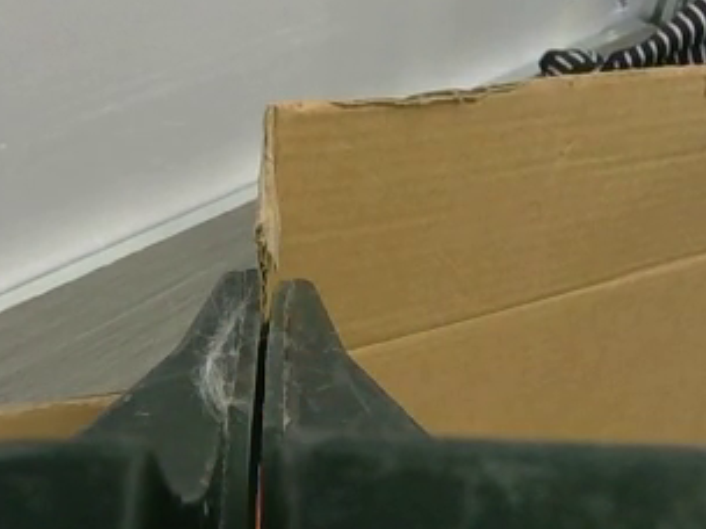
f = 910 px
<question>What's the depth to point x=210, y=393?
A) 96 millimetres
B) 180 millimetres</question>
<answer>A</answer>
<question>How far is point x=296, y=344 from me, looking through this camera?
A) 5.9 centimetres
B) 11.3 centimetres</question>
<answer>B</answer>
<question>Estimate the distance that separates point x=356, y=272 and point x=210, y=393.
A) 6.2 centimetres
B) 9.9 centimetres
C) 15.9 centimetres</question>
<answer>B</answer>
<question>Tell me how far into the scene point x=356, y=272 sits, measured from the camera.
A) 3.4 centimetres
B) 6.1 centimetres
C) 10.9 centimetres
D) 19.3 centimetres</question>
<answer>D</answer>
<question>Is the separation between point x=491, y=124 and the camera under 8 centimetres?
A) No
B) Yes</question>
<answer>A</answer>
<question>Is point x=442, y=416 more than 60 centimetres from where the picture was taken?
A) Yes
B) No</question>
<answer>B</answer>
